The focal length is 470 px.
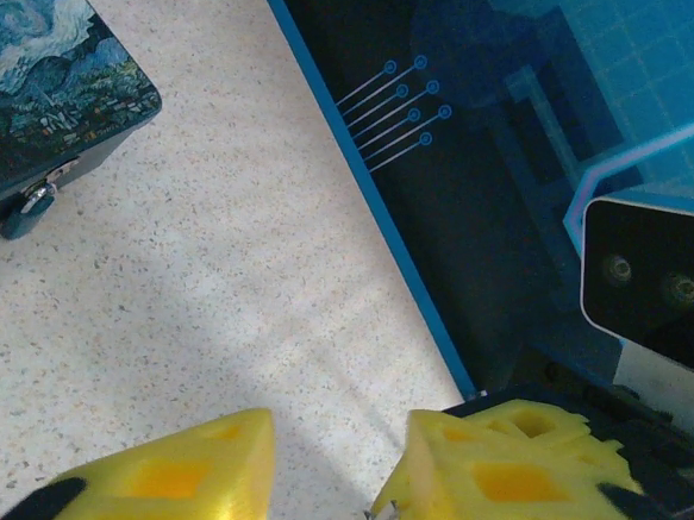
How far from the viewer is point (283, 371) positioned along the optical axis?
0.387 metres

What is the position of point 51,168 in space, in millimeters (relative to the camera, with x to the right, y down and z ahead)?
(-140, -43, 213)

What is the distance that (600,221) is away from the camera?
0.139m

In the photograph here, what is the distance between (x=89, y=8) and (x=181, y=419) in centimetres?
25.7

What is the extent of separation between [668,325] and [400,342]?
0.439 metres

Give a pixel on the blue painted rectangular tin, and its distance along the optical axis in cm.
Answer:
(36, 85), 22.0 cm

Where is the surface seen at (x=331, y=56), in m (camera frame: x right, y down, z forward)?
(-0.023, -0.300, 0.681)

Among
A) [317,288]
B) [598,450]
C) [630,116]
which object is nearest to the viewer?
[598,450]

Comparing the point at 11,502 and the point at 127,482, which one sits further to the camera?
the point at 11,502

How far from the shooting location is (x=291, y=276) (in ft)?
1.449

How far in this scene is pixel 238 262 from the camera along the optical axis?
393 millimetres

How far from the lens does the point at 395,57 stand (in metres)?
0.639

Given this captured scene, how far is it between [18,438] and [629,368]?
27.3 centimetres

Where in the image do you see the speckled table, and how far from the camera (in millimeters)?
(226, 287), 371 millimeters

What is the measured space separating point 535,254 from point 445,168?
165 millimetres

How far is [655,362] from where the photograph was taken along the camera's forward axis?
150mm

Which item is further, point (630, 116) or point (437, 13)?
point (437, 13)

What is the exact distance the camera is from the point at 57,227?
27.9 centimetres

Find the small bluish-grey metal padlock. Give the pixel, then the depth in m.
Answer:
(22, 212), 0.240 m

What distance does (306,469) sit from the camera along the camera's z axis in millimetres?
365
